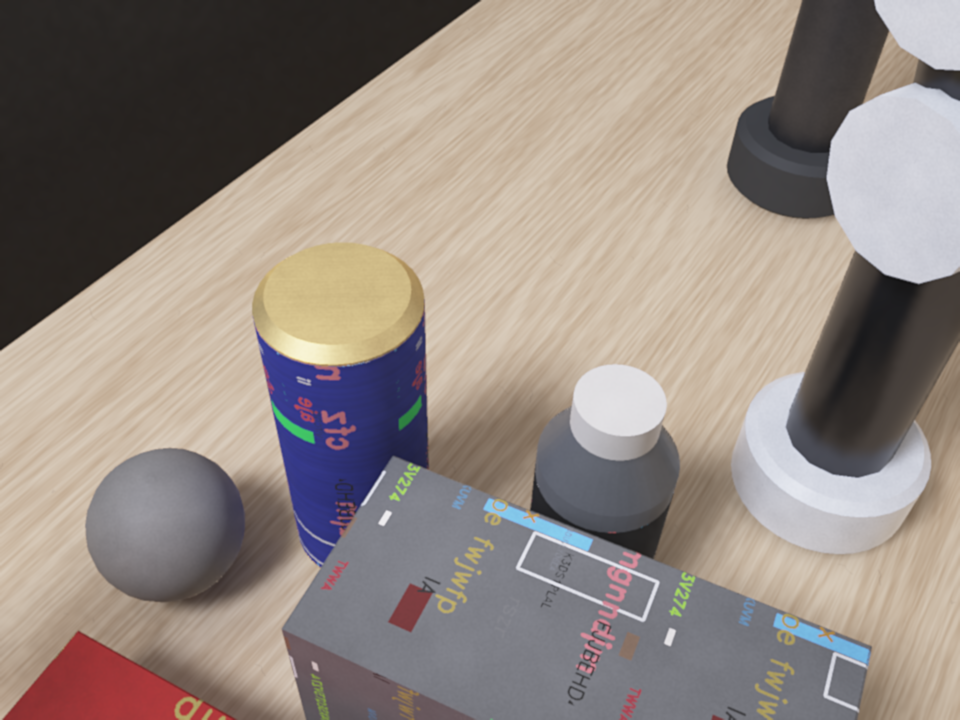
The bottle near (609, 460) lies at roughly 0.32 m from the camera.
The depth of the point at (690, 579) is 0.28 m.
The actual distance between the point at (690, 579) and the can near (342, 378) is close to 0.12 m.
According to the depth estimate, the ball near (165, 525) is 0.34 m from the camera.
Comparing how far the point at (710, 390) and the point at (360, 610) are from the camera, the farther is the point at (710, 390).
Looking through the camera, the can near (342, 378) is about 0.29 m away.
